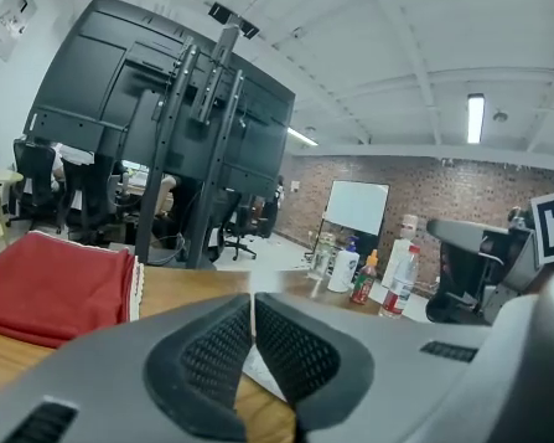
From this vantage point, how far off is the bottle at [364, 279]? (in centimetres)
60 cm
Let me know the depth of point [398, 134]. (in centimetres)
362 cm
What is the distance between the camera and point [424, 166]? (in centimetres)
332 cm
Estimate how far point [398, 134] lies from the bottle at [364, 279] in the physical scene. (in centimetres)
439 cm
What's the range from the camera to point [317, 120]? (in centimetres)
402 cm
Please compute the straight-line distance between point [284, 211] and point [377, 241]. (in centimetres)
291 cm
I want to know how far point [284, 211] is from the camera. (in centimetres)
573 cm
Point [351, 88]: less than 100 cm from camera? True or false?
False
